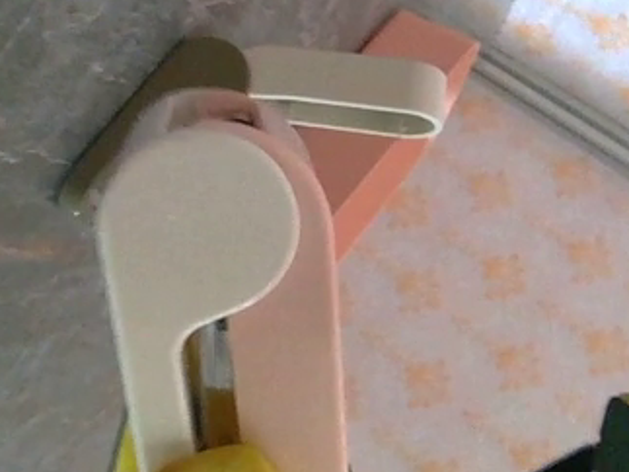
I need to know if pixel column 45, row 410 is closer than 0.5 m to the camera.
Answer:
yes
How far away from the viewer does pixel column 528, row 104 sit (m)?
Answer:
Roughly 0.885 m.
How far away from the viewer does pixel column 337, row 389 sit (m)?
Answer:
About 0.112 m from the camera.
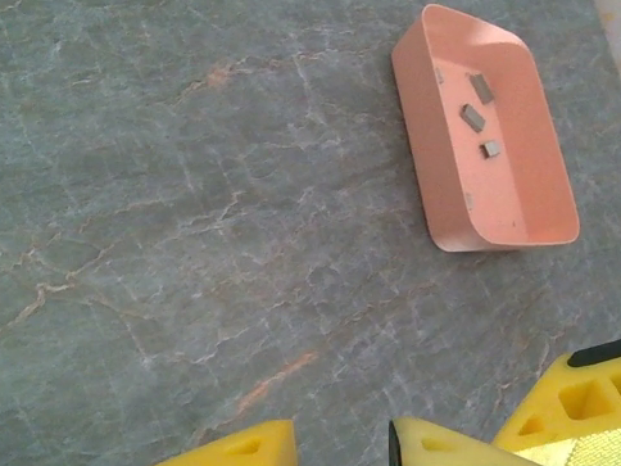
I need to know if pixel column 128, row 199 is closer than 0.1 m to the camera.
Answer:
no
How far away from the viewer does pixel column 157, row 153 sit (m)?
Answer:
Roughly 0.266 m.
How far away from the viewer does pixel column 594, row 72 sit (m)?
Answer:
About 0.589 m from the camera.
